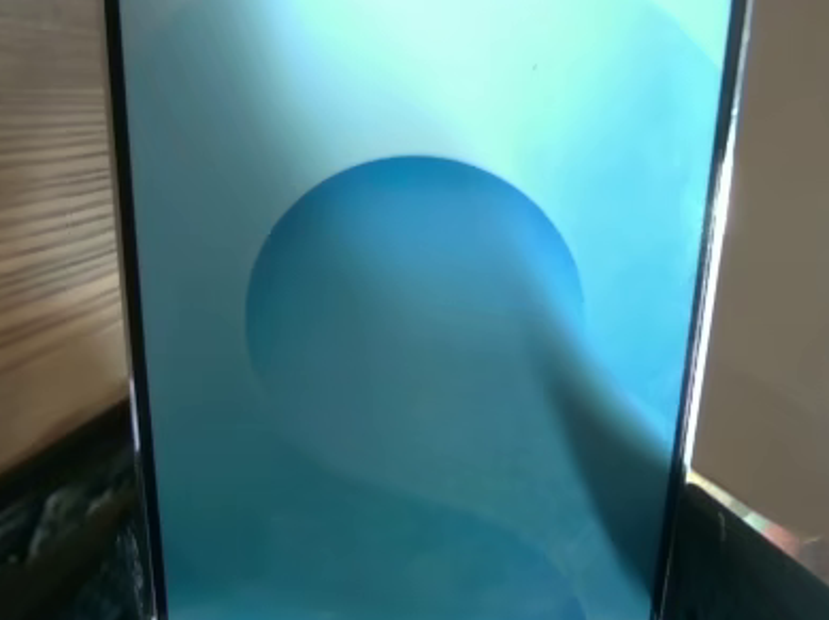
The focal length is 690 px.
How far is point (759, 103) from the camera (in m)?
0.74
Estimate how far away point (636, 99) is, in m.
0.08
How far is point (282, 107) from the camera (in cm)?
7.6
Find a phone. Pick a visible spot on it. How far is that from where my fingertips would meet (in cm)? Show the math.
Where the fingertips would meet: at (402, 523), depth ≈ 9.5 cm
Phone: at (423, 86), depth ≈ 7.6 cm
Forward = object depth - fingertip depth = 7.6 - 9.5 = -1.9 cm
Right of the fingertips ≈ 0.2 cm
Down from the fingertips ≈ -5.5 cm
Total distance = √(forward² + right² + down²) = √((-1.9)² + 0.2² + (-5.5)²) = 5.8 cm
